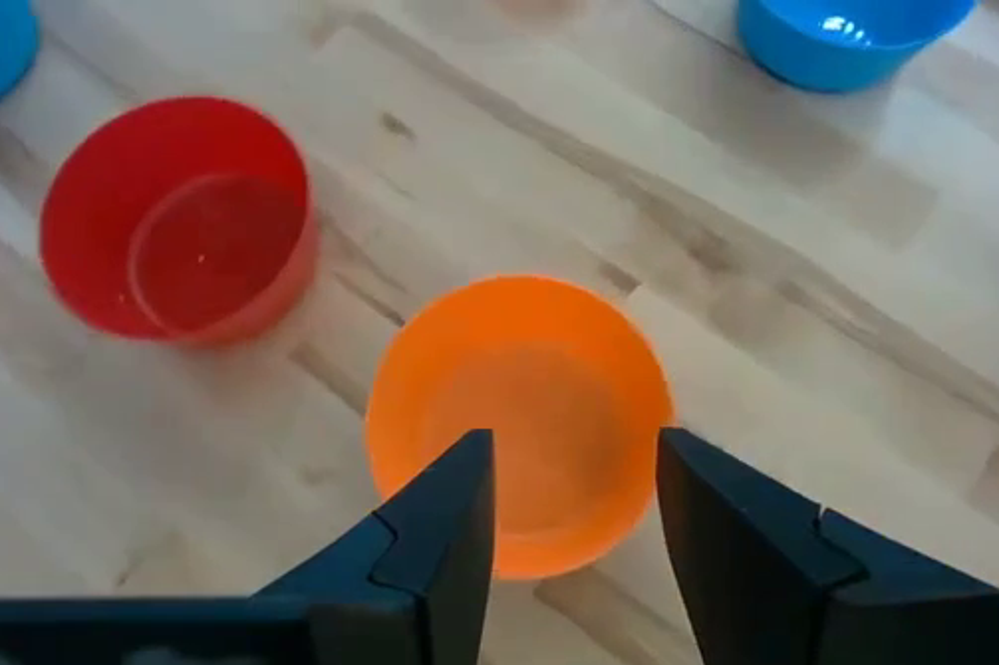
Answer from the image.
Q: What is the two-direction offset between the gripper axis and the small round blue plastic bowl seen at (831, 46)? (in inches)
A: You'd move 5in to the right and 3in up.
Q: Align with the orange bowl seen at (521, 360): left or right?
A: Left, as far as I can tell.
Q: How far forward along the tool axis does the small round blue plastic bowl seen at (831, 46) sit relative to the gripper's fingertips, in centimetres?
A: It's 24cm.
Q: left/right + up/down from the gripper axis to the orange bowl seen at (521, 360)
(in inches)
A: It's 1in to the left and 2in down.
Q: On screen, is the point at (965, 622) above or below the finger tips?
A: In the picture, the point at (965, 622) is below the finger tips.
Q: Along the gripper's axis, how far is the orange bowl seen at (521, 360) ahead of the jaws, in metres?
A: 0.19m or so.
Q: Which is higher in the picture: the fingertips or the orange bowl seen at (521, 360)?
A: In the picture, the orange bowl seen at (521, 360) appears higher than the fingertips.
